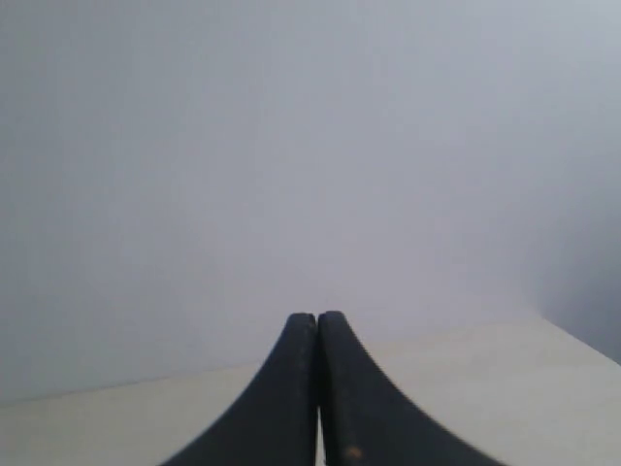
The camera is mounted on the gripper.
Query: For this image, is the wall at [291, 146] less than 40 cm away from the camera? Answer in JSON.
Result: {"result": false}
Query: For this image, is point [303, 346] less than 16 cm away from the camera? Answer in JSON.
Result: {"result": true}
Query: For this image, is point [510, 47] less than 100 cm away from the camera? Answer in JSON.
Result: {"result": true}
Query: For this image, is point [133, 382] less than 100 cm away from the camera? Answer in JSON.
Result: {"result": true}
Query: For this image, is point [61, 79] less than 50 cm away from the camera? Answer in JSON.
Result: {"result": false}
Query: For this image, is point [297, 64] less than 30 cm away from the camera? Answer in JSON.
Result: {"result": false}
